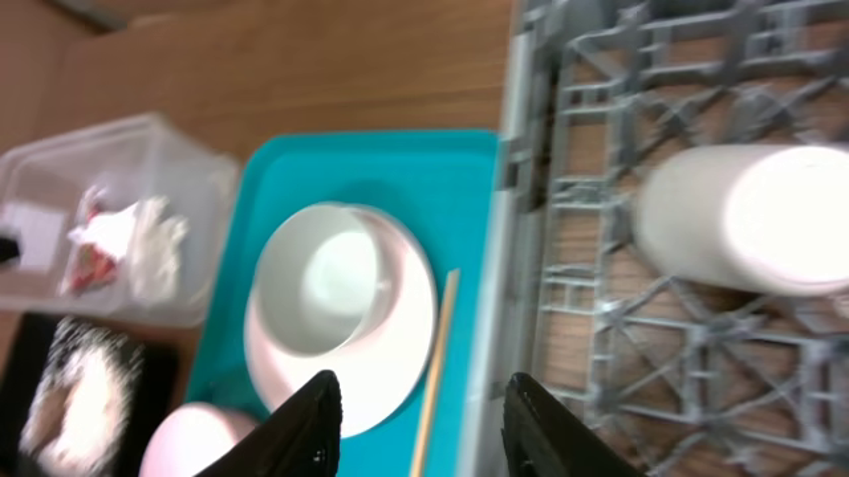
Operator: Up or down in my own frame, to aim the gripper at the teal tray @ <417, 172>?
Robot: down
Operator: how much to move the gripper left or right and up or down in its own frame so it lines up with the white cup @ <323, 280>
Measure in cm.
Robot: left: 8.8, then down: 12.3
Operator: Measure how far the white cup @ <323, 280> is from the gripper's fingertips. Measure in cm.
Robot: 30.1
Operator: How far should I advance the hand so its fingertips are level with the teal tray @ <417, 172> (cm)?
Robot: 29.0
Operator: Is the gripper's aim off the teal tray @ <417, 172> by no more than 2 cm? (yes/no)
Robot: no
